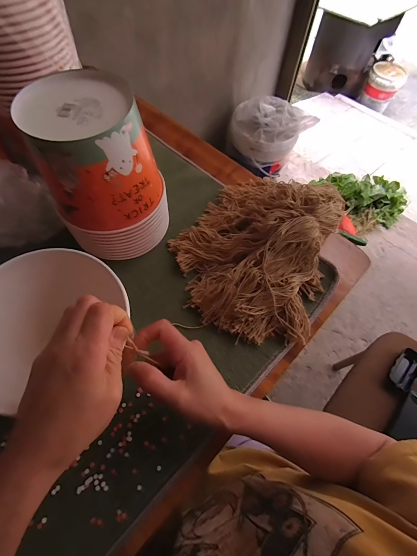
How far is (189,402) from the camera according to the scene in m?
0.254

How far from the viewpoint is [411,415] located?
0.613 m

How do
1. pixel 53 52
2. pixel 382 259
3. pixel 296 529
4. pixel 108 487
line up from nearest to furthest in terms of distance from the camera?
pixel 296 529, pixel 108 487, pixel 53 52, pixel 382 259

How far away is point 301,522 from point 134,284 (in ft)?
1.158

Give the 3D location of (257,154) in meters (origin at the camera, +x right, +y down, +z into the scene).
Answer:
(0.208, -0.524, 1.134)

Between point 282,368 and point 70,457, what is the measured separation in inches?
11.13

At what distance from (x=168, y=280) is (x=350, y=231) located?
1120 millimetres

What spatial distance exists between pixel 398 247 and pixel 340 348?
640 millimetres

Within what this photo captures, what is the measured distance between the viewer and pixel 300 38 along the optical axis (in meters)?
1.159

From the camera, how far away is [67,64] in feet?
1.268

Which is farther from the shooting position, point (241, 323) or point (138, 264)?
point (138, 264)

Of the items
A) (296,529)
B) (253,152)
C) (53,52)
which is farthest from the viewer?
(253,152)

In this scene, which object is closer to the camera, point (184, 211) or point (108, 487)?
point (108, 487)

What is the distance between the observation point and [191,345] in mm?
275

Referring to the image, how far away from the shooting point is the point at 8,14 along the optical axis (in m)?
0.311

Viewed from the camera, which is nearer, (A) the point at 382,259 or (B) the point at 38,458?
(B) the point at 38,458

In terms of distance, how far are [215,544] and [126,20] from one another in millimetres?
1076

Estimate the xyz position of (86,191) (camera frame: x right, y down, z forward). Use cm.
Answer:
(-14.8, -10.5, 32.5)

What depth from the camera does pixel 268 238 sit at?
387mm

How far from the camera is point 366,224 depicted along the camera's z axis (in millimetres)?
1341

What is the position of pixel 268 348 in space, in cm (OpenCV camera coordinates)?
(8.7, 10.2, 38.9)

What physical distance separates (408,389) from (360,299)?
61.6 cm

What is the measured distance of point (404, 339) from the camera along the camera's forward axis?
0.690 meters
